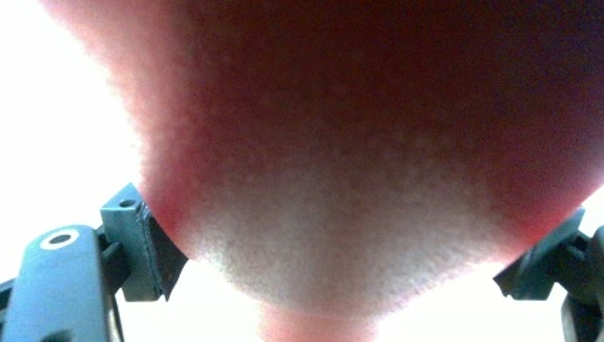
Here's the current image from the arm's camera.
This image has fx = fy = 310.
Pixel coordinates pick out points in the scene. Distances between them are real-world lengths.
1. Distance between pixel column 59, row 305 and pixel column 74, row 262 please
Reply in plain English.
The estimated distance from pixel column 74, row 262 to pixel column 59, row 305 is 1.1 cm.
2. At what distance from the camera does pixel column 57, row 308 appear? Reply in plain English.
The distance from the camera to pixel column 57, row 308 is 5.0 cm.
3. Let me know the depth of pixel column 74, row 262. Reply in plain English.
The distance between the camera and pixel column 74, row 262 comes out to 6.0 cm.
